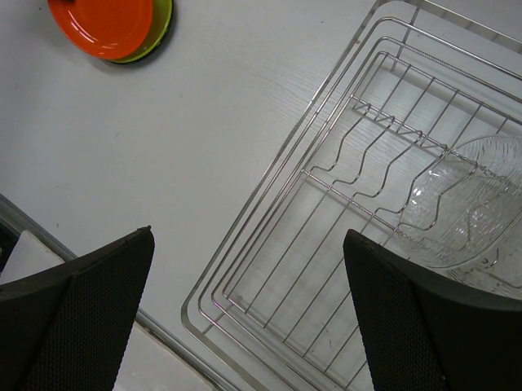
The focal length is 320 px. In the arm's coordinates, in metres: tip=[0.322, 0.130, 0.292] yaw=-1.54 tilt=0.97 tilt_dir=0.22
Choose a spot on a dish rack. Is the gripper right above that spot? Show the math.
Dish rack: pixel (269, 305)
Going straight down, the gripper lands at: (310, 225)
Error right in the picture: about -0.054 m
Error up in the picture: about -0.109 m
Picture right, in the arm's axes = (cos(yaw), sin(yaw)) = (cos(-1.54), sin(-1.54)) = (0.031, -1.000)
Picture up, in the arm's axes = (-sin(yaw), cos(yaw)) = (1.000, 0.031)
Move = error right * picture right + error up * picture up = -0.054 * (0.031, -1.000) + (-0.109) * (1.000, 0.031) = (-0.111, 0.051) m
New position = tip + move = (0.322, 0.130) + (-0.111, 0.051) = (0.211, 0.181) m
Length of the move = sqrt((-0.111)^2 + 0.051^2) = 0.122 m
Lined up (within 0.02 m)? 0.122 >= 0.02, so no
